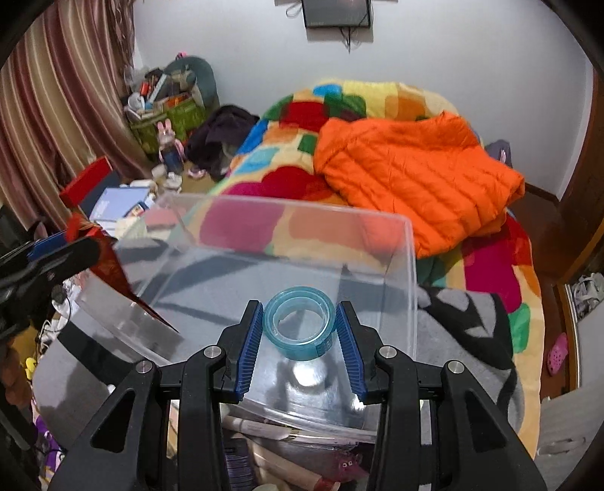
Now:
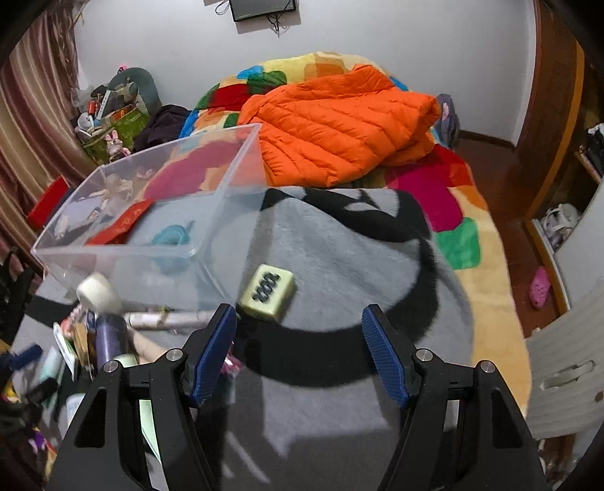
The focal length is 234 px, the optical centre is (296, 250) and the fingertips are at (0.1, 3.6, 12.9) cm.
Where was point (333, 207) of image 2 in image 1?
[456, 327]
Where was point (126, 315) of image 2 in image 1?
[235, 421]
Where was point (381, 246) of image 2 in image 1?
[481, 367]
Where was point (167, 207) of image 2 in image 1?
[256, 271]
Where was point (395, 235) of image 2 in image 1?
[495, 360]
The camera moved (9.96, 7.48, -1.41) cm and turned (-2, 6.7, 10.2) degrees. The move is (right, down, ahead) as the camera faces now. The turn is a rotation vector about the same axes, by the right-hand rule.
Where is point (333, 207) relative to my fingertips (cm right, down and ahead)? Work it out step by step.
Match in image 1: (456, 327)
Lens distortion: too large to triangulate
Estimated depth ~ 19.4 cm
Right of the camera ~ 3.2 cm
Down from the camera ~ -3.7 cm
From the fingertips = (right, down, depth) - fingertips = (3.2, -3.7, 19.4) - (0.1, 3.6, 12.9) = (3.1, -7.3, 6.5) cm
Between the fingers? no
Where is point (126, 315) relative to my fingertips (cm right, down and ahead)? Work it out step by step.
Match in image 1: (235, 421)
Lens distortion: too large to triangulate
Estimated depth ~ 14.9 cm
Right of the camera ~ -14.0 cm
Down from the camera ~ 5.4 cm
From the fingertips = (right, down, depth) - fingertips = (-14.0, 5.4, 14.9) - (0.1, 3.6, 12.9) = (-14.1, 1.8, 2.0) cm
Between the fingers? no
